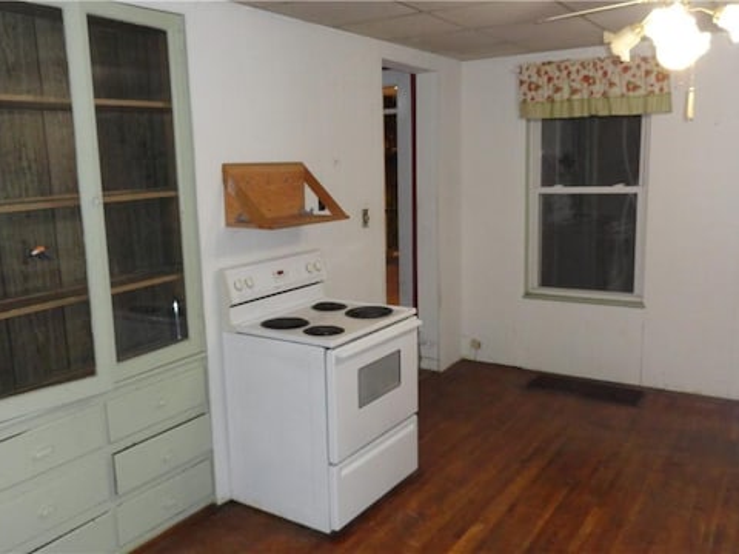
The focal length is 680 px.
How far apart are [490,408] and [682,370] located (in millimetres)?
1307

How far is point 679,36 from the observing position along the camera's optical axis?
2202mm

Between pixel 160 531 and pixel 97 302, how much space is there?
3.57 ft

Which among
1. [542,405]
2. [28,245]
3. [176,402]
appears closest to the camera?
[28,245]

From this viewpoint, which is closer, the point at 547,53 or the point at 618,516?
the point at 618,516

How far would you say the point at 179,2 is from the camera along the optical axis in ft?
8.74

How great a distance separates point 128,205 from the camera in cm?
267

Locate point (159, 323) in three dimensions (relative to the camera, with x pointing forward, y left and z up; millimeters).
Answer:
(2801, 882, -197)

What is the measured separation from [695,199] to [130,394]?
3.51 metres

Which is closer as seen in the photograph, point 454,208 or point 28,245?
point 28,245

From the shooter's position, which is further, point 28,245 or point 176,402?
point 176,402

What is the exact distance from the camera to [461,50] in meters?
4.42

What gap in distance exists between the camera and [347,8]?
124 inches

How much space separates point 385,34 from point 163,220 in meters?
1.79

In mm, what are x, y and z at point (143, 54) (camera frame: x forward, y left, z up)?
(2646, 896, 883)

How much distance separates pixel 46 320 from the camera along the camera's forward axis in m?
2.36

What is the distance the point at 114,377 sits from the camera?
2471mm

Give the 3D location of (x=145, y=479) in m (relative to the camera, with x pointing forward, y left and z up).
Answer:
(2.69, 0.90, -0.82)

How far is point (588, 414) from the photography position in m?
4.16

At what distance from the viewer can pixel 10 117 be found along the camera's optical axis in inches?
86.3

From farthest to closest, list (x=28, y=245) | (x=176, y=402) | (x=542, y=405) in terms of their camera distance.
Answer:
1. (x=542, y=405)
2. (x=176, y=402)
3. (x=28, y=245)

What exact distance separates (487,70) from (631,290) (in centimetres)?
182

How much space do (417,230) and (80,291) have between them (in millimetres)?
2845
